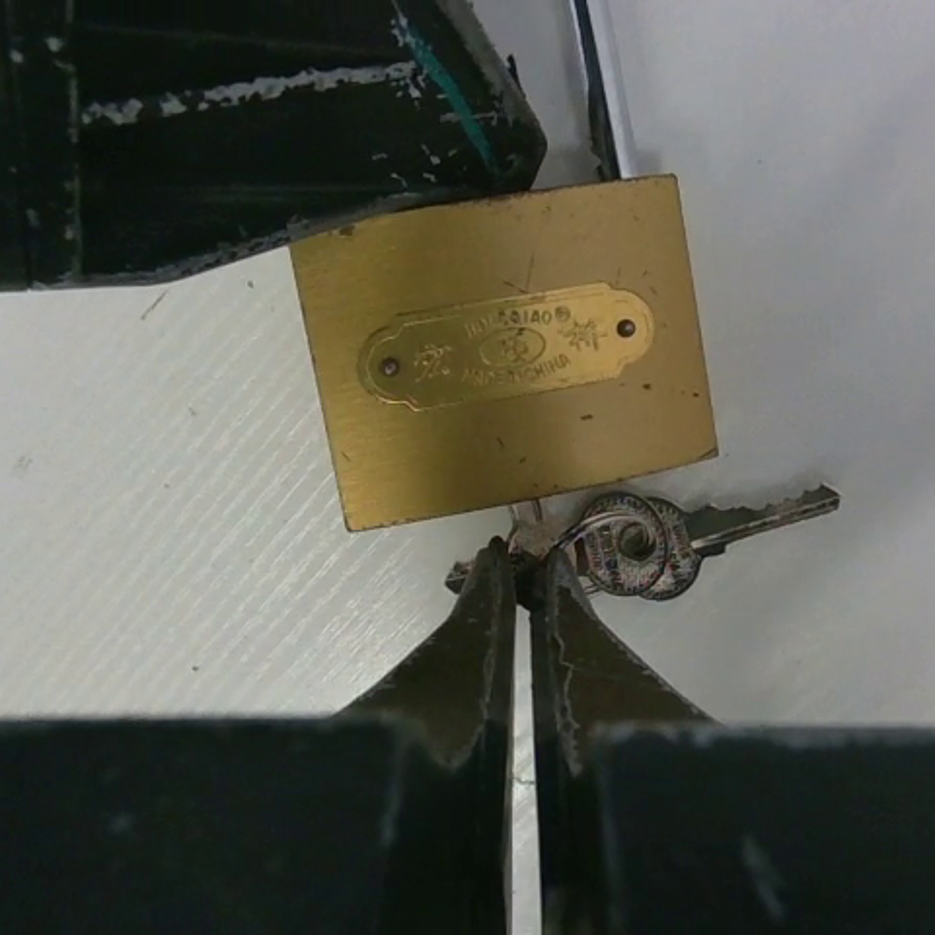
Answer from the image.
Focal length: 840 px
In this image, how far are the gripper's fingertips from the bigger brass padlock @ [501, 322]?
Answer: 43 mm
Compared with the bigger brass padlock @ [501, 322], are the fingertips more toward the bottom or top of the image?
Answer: bottom
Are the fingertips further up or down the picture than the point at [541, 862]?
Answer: up
